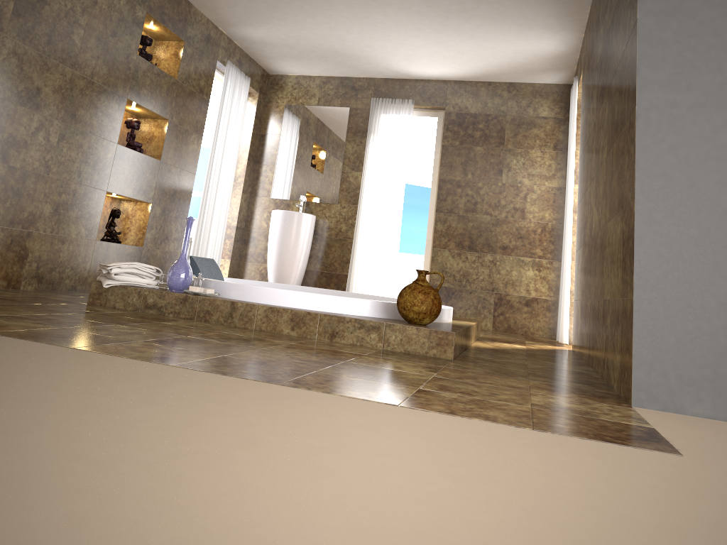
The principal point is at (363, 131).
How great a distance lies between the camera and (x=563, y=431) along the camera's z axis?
1.50m

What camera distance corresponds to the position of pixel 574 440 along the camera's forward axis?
56.4 inches

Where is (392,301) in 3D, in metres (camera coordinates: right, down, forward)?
(0.22, 1.30, 4.71)

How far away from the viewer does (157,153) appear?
5.14m

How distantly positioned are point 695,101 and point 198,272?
3.19 metres

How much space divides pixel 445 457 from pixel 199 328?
1.95m

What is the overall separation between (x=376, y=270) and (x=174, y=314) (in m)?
3.21

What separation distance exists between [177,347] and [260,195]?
465 cm

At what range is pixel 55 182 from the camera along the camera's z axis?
3.99 meters

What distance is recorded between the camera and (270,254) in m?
6.15

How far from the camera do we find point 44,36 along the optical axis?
151 inches

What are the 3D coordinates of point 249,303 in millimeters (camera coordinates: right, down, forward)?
(-583, 880, 3139)

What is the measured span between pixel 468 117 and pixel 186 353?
478 cm

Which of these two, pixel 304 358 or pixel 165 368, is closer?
pixel 165 368

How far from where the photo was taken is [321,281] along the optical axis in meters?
6.34

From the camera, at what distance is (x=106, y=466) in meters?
0.87

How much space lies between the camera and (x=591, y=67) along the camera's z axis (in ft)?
13.9

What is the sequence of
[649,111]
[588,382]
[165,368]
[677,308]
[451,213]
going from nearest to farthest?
[165,368] < [677,308] < [649,111] < [588,382] < [451,213]

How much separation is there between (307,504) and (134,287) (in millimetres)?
2774

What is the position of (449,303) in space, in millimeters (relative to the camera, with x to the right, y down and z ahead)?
(834, 1676, 5980)

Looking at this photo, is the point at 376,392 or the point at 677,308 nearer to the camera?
the point at 376,392

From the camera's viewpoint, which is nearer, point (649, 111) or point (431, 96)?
point (649, 111)

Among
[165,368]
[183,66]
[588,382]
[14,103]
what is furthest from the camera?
[183,66]
